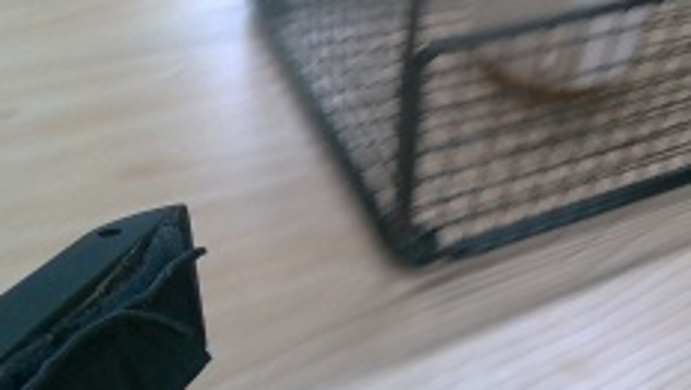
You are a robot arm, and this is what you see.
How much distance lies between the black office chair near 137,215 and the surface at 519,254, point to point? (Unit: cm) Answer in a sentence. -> I can't answer that: there isn't a black office chair in the photo.
Roughly how far is the surface at 22,126 from the basket near 656,159 in the actual scene? (Unit: cm) Answer in a sentence. -> The direct distance between the surface at 22,126 and the basket near 656,159 works out to 27.7 cm.
